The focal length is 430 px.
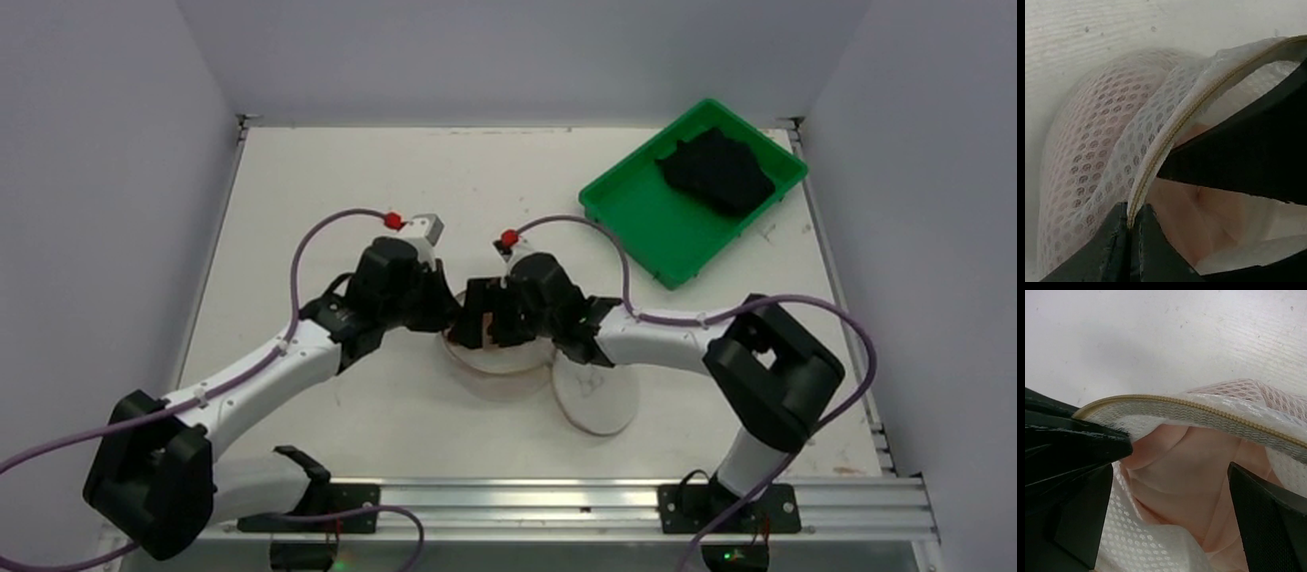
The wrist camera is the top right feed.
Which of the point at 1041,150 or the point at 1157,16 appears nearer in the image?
the point at 1041,150

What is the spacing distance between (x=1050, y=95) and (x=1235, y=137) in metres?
0.108

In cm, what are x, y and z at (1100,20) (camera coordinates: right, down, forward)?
(-3.8, -6.9, 24.7)

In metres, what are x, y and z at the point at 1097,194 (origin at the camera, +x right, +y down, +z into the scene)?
(-0.027, 0.020, 0.166)

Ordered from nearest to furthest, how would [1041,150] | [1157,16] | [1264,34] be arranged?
[1041,150] → [1157,16] → [1264,34]

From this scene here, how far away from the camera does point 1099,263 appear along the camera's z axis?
0.298ft

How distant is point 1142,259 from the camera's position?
94 millimetres

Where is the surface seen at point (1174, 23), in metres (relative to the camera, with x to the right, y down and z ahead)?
(0.005, -0.073, 0.268)

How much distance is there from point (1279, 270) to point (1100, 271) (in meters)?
0.051

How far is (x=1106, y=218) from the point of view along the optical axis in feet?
0.408

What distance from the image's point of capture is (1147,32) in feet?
0.854

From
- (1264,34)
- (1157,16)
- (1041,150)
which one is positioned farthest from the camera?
(1264,34)

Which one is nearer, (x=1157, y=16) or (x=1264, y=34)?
(x=1157, y=16)

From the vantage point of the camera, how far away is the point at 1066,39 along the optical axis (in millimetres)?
238

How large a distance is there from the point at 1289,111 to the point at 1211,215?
9.3 centimetres

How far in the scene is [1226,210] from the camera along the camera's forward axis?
0.246m

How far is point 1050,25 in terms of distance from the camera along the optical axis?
0.234 meters

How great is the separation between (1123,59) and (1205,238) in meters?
0.112

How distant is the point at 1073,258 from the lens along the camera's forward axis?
9.5 centimetres

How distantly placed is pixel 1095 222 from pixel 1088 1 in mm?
138

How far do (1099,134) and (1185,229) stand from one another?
0.088 meters

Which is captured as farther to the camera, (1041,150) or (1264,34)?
(1264,34)

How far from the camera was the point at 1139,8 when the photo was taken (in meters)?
0.257
